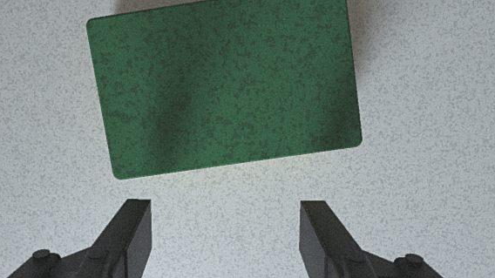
- tool-frame move to the spot at pixel [111, 86]: Left by 4.7 cm, up by 5.1 cm and forward by 1.7 cm.
- lateral correction for the spot at pixel [39, 125]: Left.
- gripper-frame up/down to the sponge: Up by 5.3 cm.
